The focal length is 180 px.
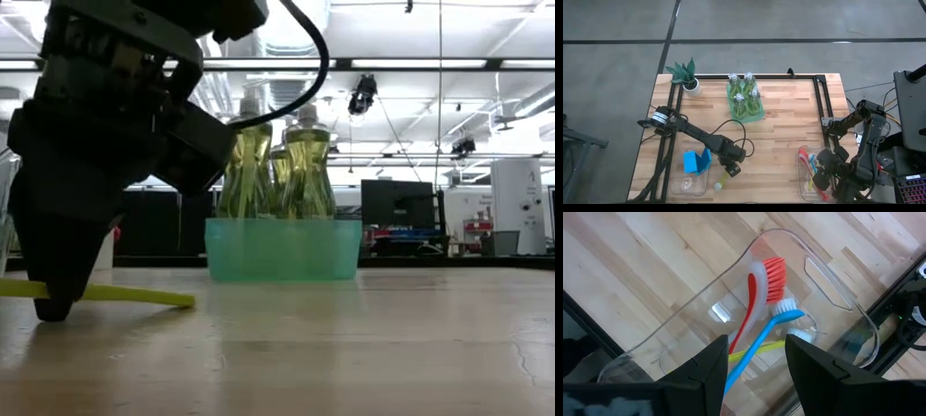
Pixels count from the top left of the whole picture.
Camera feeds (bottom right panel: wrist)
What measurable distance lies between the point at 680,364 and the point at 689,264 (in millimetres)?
155

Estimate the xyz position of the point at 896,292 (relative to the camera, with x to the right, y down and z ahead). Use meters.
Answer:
(0.217, -0.029, 0.258)

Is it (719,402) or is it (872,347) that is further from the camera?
(872,347)

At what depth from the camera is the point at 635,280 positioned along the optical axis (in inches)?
11.18

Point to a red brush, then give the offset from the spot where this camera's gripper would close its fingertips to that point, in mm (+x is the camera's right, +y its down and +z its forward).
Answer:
(758,291), offset (7, -44, 115)

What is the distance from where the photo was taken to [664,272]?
0.284 meters

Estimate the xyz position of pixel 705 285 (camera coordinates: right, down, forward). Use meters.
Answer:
(-0.058, -0.041, 0.284)

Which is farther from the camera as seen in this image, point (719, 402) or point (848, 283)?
point (848, 283)

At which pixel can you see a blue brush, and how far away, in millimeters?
(770, 328), 262 millimeters

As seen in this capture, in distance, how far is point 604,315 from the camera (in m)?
0.284

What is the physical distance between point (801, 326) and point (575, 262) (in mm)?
364

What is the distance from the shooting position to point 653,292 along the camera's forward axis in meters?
0.284

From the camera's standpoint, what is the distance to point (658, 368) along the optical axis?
28.4cm

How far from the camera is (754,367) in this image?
11.19 inches

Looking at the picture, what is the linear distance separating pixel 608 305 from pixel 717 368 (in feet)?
0.955

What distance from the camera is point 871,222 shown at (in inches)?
11.11

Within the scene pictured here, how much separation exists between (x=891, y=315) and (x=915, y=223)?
5.73 inches

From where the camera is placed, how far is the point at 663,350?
0.930 feet
